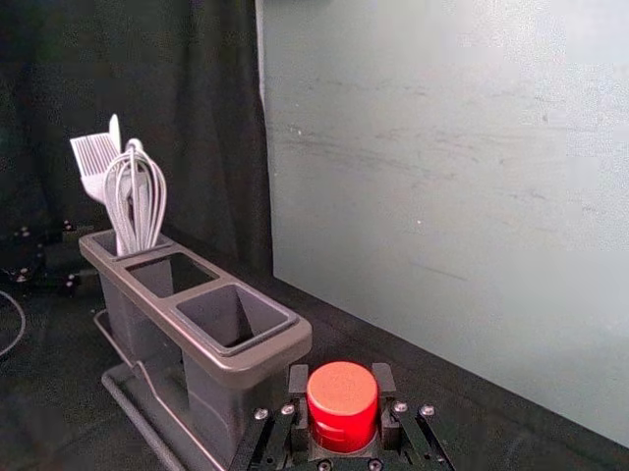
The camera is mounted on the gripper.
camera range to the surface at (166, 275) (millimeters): 304
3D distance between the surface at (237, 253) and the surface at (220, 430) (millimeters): 855
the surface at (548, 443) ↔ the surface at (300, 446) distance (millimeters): 317
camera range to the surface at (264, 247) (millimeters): 1062
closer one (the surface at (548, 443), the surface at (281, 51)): surface at (548, 443)
